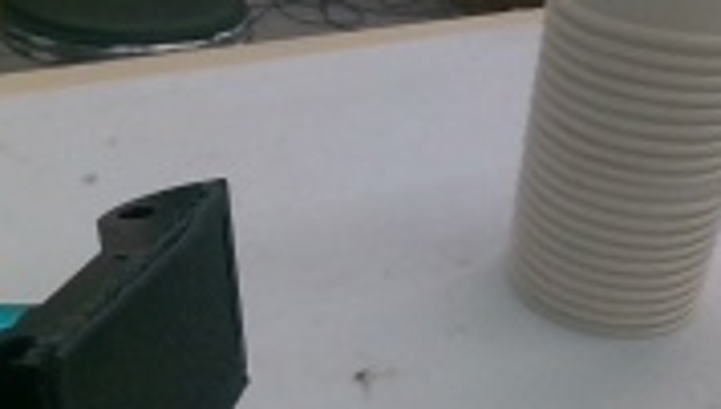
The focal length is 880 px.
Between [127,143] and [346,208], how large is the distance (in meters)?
0.102

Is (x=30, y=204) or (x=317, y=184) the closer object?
(x=30, y=204)

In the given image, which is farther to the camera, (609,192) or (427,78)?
(427,78)

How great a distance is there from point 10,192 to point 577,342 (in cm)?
21.6

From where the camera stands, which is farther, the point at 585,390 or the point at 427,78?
the point at 427,78

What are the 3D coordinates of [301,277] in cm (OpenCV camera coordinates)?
(-1.9, 2.6, 31.2)

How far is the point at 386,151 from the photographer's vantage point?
40.1cm

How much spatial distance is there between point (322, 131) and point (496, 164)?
0.082m

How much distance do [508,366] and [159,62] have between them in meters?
0.324

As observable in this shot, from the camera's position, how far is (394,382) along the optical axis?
0.868 feet

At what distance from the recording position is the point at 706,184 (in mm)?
264

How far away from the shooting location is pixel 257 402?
256 mm

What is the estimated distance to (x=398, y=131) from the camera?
422mm

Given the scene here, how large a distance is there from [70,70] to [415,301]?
0.944 ft

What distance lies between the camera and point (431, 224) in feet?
1.143

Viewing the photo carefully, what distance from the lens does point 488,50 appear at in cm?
53.0

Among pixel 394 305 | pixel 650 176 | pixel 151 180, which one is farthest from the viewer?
pixel 151 180

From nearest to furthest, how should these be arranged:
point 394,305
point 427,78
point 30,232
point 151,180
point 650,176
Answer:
point 650,176
point 394,305
point 30,232
point 151,180
point 427,78

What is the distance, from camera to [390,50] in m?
0.515

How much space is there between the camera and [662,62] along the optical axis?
0.241 m

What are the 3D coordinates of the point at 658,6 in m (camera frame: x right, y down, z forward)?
(0.083, -0.055, 0.237)

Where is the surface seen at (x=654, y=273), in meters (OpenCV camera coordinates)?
(0.096, 0.023, 0.277)

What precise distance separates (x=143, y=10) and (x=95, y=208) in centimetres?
91.0
